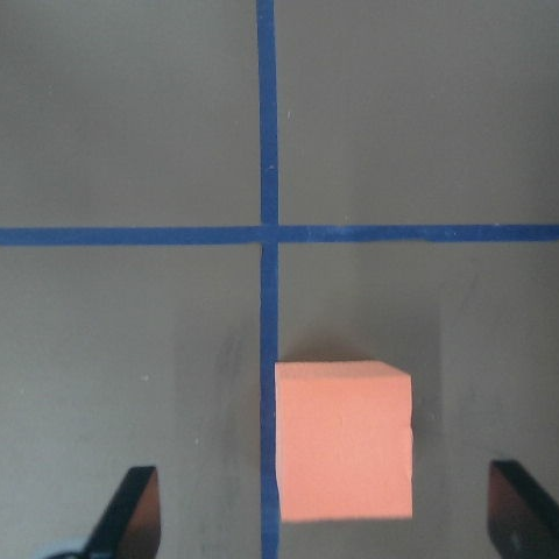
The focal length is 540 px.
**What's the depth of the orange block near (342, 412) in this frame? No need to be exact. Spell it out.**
twenty-four centimetres

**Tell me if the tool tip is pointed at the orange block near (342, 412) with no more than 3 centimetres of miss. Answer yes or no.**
yes

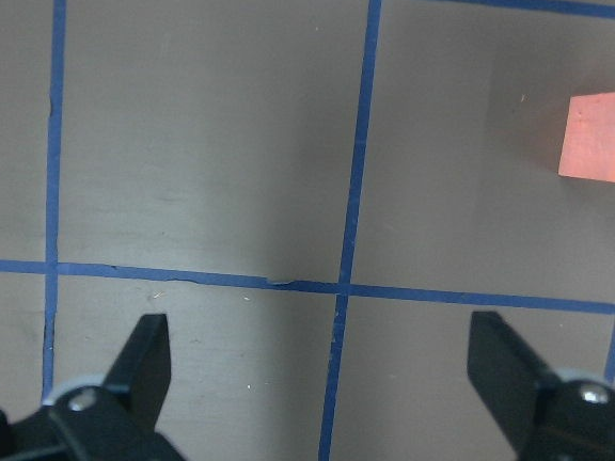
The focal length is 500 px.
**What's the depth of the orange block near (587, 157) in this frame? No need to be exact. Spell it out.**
thirty-seven centimetres

